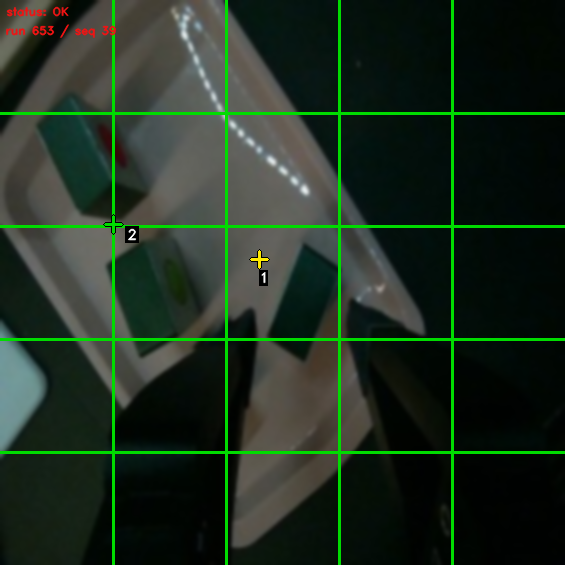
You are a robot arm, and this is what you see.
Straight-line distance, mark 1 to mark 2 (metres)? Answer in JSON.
{"value_m": 0.083}
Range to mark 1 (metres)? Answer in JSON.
{"value_m": 0.189}
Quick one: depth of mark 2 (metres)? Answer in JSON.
{"value_m": 0.191}
